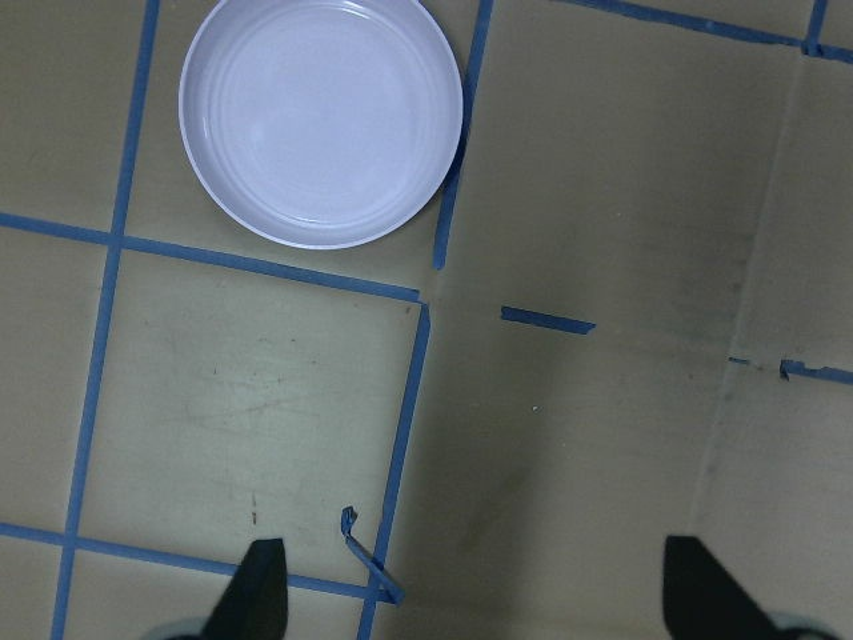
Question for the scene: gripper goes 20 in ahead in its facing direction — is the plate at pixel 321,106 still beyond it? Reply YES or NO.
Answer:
NO
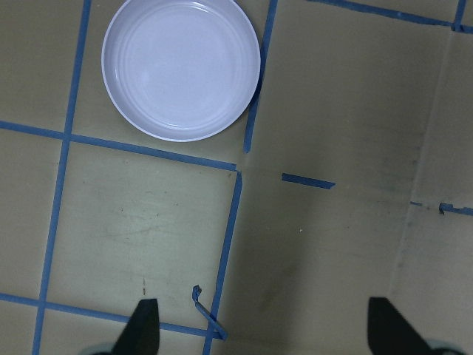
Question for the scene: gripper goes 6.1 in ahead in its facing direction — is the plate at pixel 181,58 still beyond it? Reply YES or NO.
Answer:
YES
